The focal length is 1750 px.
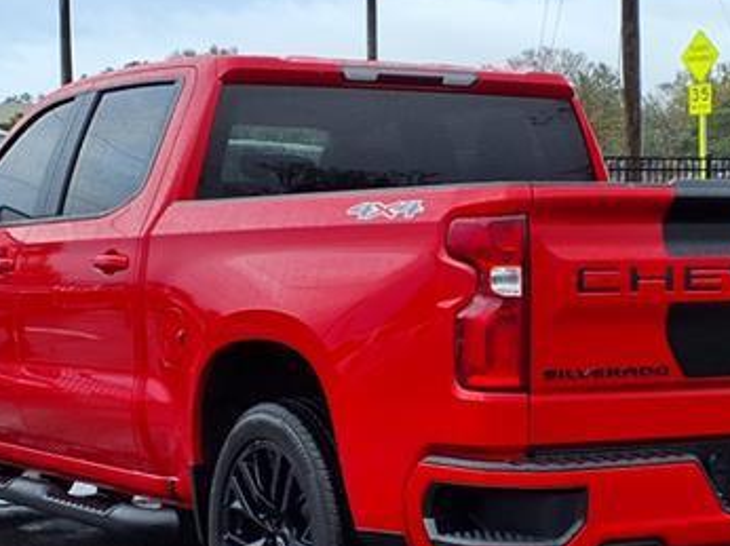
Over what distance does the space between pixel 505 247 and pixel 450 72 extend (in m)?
2.19

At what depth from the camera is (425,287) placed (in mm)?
4669

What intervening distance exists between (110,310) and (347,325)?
59.2 inches

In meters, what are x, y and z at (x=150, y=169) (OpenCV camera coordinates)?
(-0.76, -0.37, 6.21)

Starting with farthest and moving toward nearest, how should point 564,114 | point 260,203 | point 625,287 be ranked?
1. point 564,114
2. point 260,203
3. point 625,287

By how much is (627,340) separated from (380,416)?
2.34ft

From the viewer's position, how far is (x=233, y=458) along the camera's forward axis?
552 cm

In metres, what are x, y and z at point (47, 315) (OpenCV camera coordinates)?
(-1.20, 0.16, 6.65)

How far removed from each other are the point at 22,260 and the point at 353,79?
1532 mm

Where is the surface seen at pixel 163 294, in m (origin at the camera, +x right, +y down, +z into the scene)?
(-0.67, 0.07, 5.87)

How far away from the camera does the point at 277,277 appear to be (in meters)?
5.28

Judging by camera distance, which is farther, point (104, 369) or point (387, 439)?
point (104, 369)

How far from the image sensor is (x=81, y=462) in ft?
21.5

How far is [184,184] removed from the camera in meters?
6.02

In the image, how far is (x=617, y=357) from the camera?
4658mm

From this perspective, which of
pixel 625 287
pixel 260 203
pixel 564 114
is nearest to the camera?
pixel 625 287

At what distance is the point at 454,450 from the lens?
4627mm

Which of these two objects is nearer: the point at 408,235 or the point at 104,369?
the point at 408,235

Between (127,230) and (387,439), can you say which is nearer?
(387,439)

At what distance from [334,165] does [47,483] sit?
1789 mm

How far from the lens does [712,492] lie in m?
4.75

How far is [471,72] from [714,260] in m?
2.12

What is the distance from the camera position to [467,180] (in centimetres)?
652
